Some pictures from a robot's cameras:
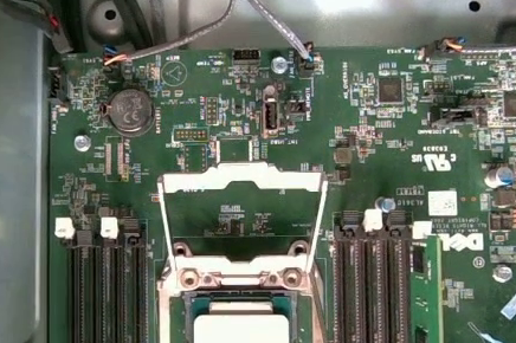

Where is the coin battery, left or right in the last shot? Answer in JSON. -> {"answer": "left"}
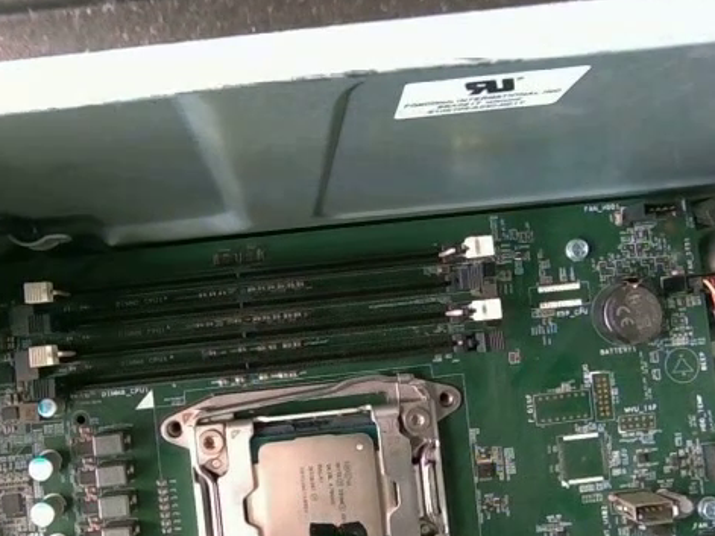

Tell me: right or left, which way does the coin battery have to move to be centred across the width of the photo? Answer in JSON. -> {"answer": "left"}
